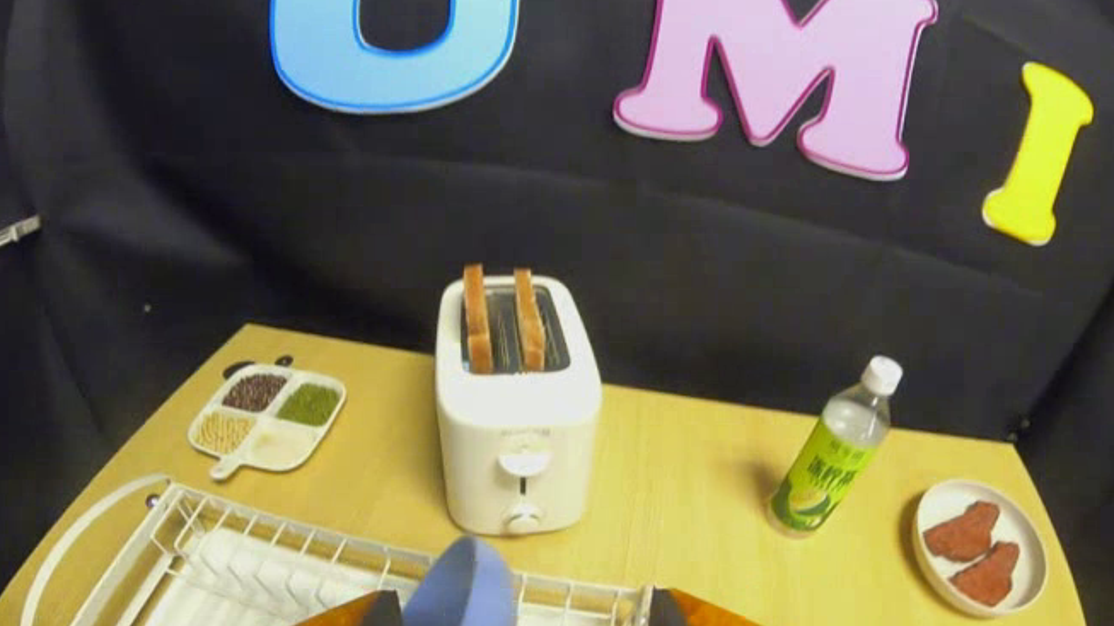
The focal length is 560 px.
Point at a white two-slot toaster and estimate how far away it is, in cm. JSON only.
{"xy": [517, 425], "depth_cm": 38.7}
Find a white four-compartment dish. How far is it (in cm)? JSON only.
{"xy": [265, 418], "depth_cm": 55.8}
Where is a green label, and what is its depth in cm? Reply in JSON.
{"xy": [829, 456], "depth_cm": 42.1}
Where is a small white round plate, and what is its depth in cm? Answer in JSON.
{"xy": [980, 548], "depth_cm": 43.5}
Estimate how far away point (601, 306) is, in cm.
67.3
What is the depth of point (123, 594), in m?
0.353
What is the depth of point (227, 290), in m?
0.715
